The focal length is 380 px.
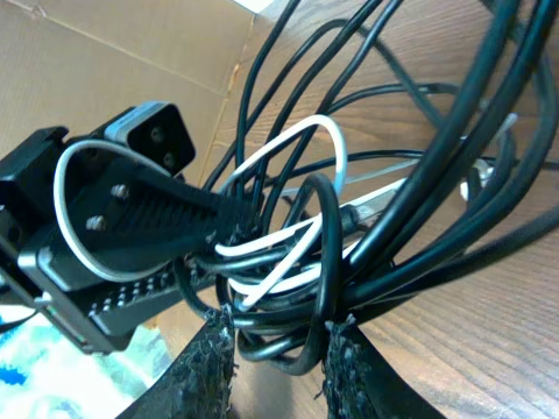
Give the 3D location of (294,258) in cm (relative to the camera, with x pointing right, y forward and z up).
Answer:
(0.5, 12.2, -1.6)

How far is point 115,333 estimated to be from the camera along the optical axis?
16.4 cm

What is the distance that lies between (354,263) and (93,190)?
116 mm

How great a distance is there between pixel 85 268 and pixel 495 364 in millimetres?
249

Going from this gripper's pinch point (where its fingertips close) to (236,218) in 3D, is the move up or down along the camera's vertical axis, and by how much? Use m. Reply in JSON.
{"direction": "up", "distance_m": 0.031}

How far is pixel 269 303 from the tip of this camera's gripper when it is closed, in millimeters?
35

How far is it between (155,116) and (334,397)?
0.585ft

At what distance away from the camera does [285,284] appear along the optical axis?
12.5 centimetres

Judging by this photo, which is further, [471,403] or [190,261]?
[471,403]

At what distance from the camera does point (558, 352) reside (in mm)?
219

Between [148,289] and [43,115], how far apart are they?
2.548 ft

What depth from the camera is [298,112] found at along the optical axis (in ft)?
1.904

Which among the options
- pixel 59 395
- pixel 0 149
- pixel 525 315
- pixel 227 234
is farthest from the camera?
pixel 59 395

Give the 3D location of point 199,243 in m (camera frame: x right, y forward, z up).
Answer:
(-0.031, 0.144, -0.013)

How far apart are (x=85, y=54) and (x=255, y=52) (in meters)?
0.360

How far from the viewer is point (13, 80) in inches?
28.61

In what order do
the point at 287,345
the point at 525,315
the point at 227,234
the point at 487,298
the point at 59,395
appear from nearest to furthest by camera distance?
the point at 287,345, the point at 227,234, the point at 525,315, the point at 487,298, the point at 59,395

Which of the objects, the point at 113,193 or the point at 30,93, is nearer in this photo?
the point at 113,193

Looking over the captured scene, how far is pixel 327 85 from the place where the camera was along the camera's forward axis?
52.7 cm

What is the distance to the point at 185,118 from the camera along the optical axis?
0.890 metres

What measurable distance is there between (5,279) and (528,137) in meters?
0.319

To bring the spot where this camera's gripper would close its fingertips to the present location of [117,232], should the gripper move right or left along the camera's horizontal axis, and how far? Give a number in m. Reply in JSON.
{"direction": "left", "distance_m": 0.061}

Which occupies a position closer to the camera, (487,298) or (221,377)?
(221,377)

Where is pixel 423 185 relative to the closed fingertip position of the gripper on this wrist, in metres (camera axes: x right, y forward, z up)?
(0.040, 0.003, 0.040)

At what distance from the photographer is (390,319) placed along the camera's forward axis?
32.5 cm

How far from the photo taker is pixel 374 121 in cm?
41.9

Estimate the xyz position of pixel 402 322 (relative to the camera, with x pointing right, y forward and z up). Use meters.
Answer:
(0.102, 0.315, -0.094)
